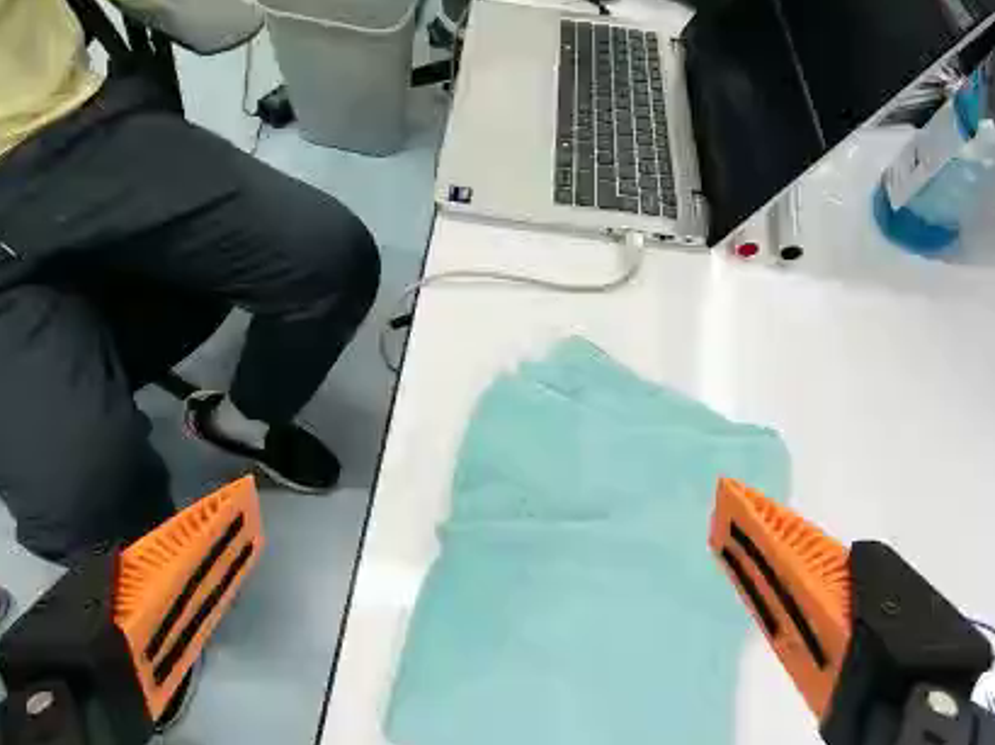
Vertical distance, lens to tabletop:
0.333 m
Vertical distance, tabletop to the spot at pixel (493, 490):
0.022 m
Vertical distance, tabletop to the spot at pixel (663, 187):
0.015 m
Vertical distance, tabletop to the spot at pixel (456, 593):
0.018 m
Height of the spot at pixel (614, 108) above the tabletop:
0.018 m
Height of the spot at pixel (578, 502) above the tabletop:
0.025 m
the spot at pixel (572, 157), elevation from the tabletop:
0.016 m
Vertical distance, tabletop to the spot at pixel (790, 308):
0.000 m
